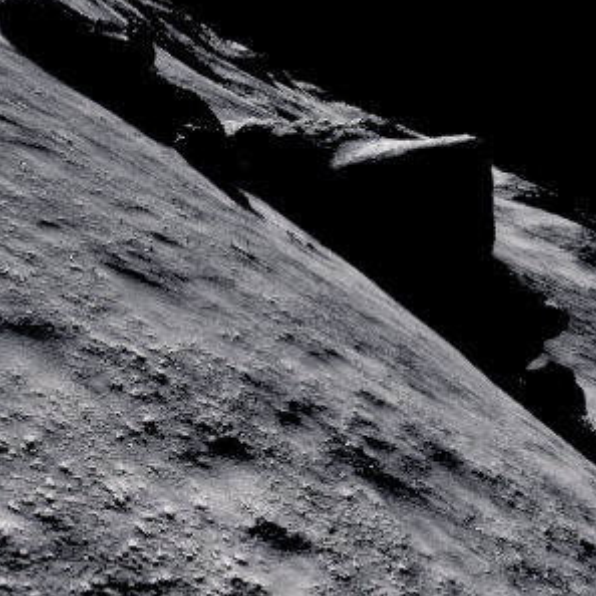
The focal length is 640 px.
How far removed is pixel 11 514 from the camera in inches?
175

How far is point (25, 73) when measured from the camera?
15.2m

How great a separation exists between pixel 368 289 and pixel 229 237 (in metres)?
5.58

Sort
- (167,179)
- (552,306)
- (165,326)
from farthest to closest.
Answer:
(552,306) → (167,179) → (165,326)

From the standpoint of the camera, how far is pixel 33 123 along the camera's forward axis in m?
11.9

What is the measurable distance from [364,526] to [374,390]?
11.1ft

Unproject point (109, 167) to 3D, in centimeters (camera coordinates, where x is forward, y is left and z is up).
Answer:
(1234, 382, 263)

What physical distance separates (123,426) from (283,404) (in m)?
2.58

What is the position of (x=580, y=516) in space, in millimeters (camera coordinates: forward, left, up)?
(11055, -4157, -3136)

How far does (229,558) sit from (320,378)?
418 cm

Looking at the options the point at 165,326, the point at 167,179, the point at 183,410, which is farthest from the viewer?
the point at 167,179

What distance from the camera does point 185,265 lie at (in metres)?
10.1

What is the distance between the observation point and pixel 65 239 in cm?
844

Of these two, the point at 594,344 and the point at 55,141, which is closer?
the point at 55,141

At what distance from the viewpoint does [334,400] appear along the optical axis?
9034mm

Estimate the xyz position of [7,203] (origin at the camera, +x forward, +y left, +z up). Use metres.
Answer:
(8.35, 4.02, 1.29)

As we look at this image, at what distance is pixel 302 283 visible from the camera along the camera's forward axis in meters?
13.1

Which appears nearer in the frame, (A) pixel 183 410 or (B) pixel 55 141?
(A) pixel 183 410

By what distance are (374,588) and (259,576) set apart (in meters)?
1.24

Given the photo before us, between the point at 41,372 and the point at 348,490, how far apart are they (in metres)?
3.45

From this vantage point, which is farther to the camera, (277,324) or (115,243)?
(277,324)

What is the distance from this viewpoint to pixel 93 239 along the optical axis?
8947mm

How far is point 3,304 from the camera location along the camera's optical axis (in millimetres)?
6365
